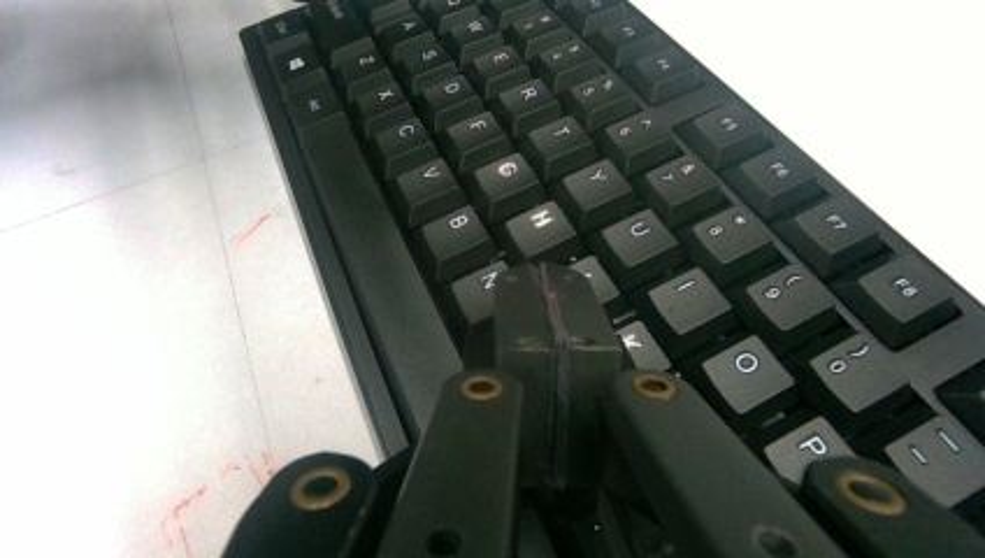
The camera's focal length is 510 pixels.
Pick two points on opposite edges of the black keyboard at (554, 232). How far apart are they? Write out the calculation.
Actual size ≈ 16.4 cm
Edge pixels: (293, 199), (954, 284)
Size in pixels = √((954 − 293)² + (284 − 199)²) = 666 px
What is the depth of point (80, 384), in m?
0.135
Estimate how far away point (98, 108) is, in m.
0.193
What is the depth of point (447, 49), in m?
0.171
